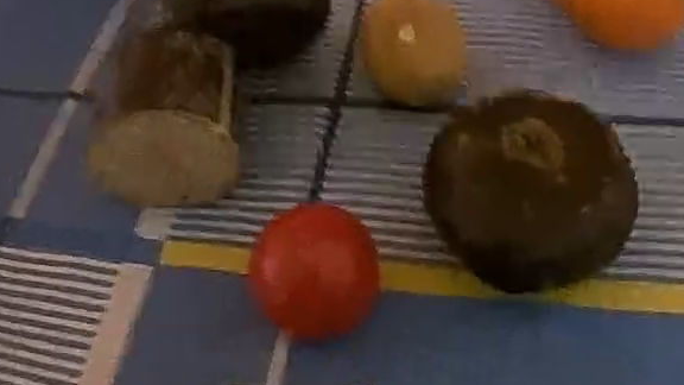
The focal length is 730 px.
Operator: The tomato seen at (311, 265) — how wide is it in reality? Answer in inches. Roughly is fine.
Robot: 1 inch
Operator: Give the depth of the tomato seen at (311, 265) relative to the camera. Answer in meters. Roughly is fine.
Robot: 0.13 meters
